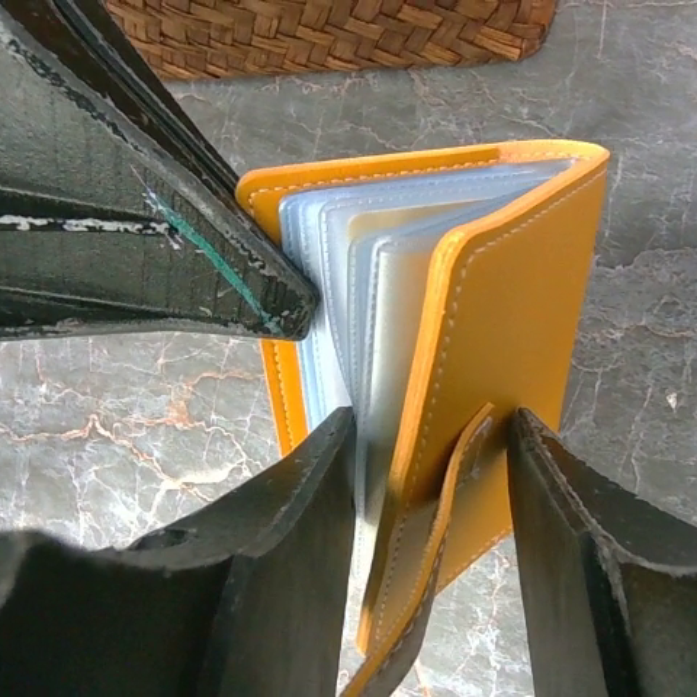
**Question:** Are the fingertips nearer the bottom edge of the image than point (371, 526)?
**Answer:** no

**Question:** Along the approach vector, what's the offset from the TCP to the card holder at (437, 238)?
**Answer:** ~0.2 inches

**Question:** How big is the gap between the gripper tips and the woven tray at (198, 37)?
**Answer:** ~6.5 inches

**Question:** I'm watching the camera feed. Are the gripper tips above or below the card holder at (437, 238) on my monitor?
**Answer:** below

